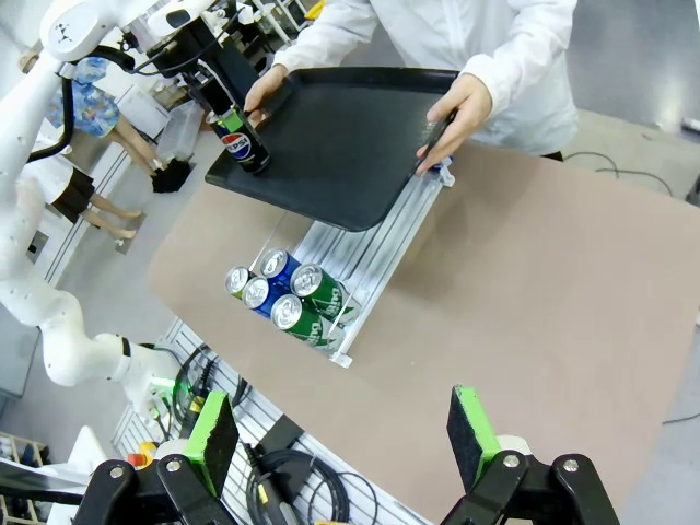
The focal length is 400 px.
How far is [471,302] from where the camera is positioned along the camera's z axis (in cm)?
57.9

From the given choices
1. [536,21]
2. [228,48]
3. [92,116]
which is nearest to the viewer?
[536,21]

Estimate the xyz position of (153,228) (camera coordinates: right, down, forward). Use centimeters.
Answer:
(-156.9, -35.6, 290.8)

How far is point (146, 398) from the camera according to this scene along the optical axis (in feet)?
2.971

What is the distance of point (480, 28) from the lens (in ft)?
1.871

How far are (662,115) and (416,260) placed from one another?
1.738 meters

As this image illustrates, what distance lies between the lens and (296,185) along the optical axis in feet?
1.876

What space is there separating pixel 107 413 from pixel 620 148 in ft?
11.099

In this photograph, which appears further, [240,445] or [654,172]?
[654,172]

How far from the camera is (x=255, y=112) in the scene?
70.2 cm

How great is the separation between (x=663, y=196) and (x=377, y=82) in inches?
19.87

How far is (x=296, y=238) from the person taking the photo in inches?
31.58

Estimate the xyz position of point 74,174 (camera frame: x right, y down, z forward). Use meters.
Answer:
(-2.166, -0.772, 2.546)

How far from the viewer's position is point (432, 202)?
0.684m

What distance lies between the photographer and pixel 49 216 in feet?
10.899

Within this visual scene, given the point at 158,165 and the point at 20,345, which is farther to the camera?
the point at 20,345

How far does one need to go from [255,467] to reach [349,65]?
265.5 cm

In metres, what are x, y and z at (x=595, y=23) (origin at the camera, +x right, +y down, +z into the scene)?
(1.515, -1.542, 1.782)

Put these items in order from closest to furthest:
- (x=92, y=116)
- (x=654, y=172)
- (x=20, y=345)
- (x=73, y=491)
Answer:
(x=73, y=491) → (x=654, y=172) → (x=92, y=116) → (x=20, y=345)

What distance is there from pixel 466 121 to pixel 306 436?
2.110 feet

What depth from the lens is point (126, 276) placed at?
9.276ft

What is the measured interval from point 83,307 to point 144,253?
968 millimetres

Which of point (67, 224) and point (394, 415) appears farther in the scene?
point (67, 224)
